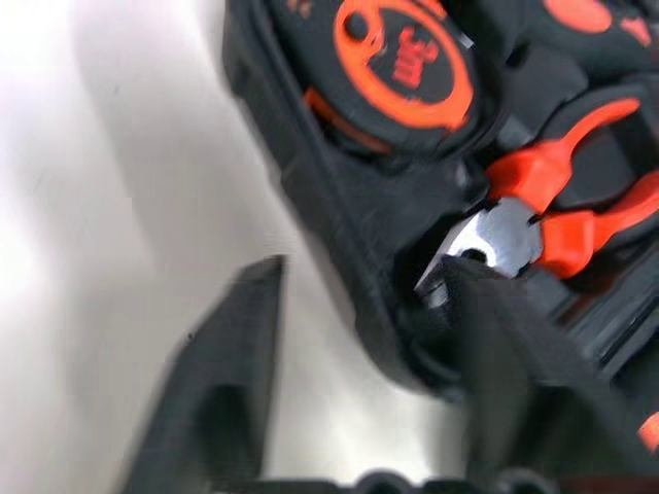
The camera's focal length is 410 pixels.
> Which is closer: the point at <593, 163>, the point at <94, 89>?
The point at <593, 163> and the point at <94, 89> differ in depth, and the closer of them is the point at <94, 89>.
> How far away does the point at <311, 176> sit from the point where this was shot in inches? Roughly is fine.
Judging by eye, the point at <311, 176> is 4 inches from the camera.
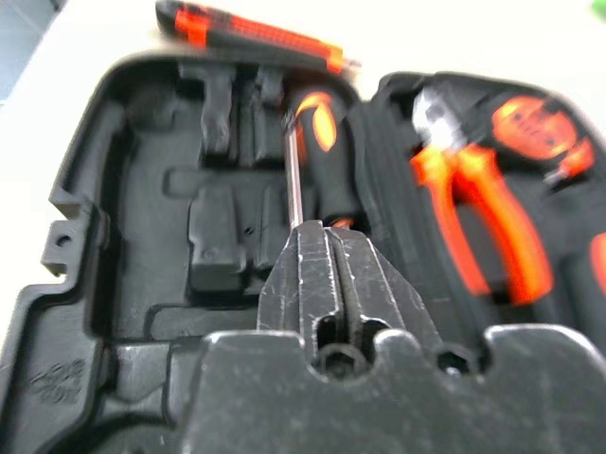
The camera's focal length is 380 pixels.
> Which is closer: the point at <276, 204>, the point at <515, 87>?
The point at <276, 204> and the point at <515, 87> differ in depth, and the closer of them is the point at <276, 204>.
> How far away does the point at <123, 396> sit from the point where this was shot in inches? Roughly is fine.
Judging by eye, the point at <123, 396> is 5 inches from the camera.
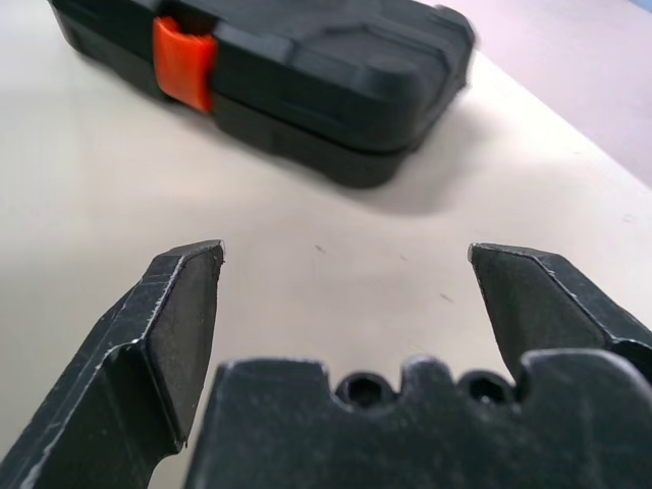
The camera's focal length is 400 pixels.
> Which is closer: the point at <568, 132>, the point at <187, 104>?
The point at <568, 132> and the point at <187, 104> differ in depth, and the closer of them is the point at <187, 104>.
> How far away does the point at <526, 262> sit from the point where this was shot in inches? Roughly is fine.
Judging by eye, the point at <526, 262> is 3 inches from the camera.
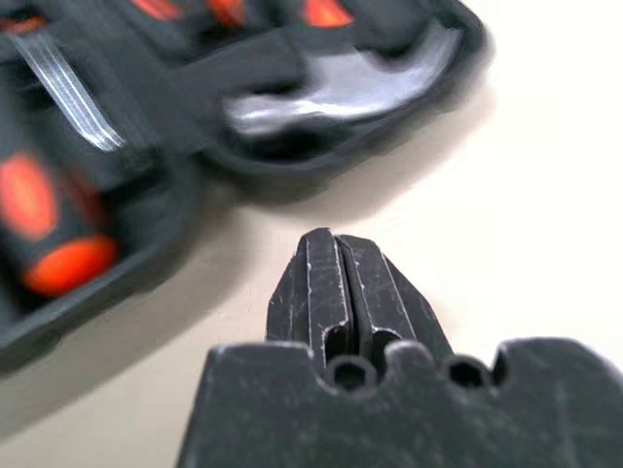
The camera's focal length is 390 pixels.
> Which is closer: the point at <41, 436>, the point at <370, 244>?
The point at <41, 436> and the point at <370, 244> differ in depth, and the closer of them is the point at <370, 244>.
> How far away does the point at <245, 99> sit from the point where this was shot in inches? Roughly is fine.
Judging by eye, the point at <245, 99> is 6 inches from the camera.
